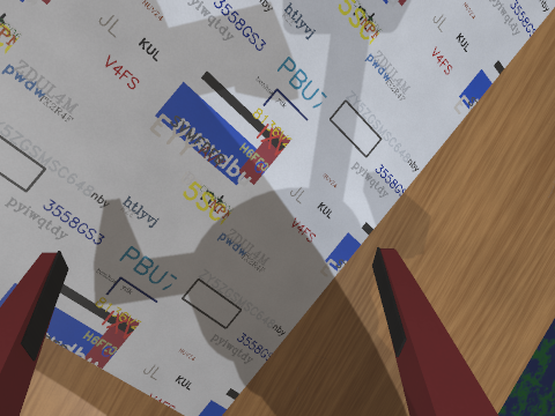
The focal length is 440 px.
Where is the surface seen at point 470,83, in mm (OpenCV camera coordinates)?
(97, -63, 230)

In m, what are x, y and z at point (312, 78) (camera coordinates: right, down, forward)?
(0.016, -0.059, 0.200)

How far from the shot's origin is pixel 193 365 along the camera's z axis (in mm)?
209

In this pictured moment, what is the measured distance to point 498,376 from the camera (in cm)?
28.5

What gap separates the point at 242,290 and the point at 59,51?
0.13 metres

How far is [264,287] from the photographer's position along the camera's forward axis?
0.21m

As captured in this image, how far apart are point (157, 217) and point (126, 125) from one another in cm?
4.1

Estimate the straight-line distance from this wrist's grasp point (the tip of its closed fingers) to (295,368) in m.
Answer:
0.12

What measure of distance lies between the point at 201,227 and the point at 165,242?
17 mm

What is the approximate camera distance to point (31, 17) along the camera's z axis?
0.16 metres

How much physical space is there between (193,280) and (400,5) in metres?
0.16

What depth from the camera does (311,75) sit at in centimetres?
19.9

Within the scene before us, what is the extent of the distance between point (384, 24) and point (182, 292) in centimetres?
15.5

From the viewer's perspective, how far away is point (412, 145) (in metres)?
0.23

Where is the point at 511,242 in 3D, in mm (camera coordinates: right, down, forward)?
(135, 20, 264)

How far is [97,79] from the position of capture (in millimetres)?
168

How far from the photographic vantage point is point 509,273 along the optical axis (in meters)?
0.27

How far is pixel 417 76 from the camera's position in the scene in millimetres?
219

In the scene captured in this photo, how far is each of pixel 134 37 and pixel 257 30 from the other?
0.05 meters
